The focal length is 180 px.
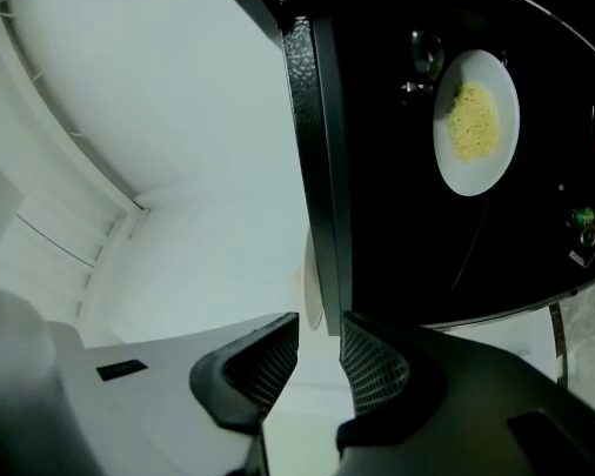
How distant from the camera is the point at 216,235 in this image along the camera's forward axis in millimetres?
962

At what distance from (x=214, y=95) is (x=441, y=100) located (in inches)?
31.88

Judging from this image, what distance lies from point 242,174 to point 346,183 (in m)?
0.971

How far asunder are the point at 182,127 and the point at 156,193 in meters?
0.748

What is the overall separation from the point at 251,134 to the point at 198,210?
2.157 feet

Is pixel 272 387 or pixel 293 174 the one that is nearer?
pixel 272 387

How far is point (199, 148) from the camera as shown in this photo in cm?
83.3

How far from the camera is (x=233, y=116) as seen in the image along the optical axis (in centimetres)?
66.8

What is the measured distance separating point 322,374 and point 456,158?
684mm

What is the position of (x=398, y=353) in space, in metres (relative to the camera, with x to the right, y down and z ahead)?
(0.035, 0.042, 0.052)

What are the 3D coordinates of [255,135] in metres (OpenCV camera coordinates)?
(-0.202, -0.467, 0.742)

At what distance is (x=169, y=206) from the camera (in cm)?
128.0

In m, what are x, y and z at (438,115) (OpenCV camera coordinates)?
(0.178, -0.157, 0.156)

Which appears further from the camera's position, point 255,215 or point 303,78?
point 255,215

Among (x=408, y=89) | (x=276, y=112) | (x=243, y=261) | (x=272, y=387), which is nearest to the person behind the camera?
(x=272, y=387)

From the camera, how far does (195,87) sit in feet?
1.807

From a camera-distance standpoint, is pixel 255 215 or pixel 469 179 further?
pixel 255 215

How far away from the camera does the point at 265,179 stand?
0.968 meters

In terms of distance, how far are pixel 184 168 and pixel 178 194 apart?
29.1cm

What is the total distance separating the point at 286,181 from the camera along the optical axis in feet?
3.136

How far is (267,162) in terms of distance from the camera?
869 millimetres

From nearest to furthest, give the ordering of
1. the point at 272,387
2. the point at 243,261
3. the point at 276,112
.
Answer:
the point at 272,387
the point at 276,112
the point at 243,261

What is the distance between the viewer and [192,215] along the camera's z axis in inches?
43.98
